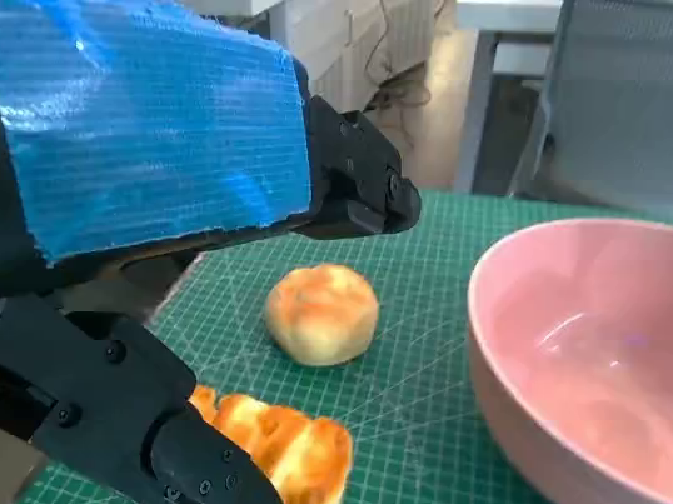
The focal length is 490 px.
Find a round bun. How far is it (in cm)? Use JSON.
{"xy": [322, 312], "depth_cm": 31.5}
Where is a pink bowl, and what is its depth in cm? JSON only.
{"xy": [594, 375], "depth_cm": 31.6}
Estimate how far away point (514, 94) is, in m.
1.333
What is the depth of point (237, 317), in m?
0.375
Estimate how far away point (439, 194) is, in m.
0.512
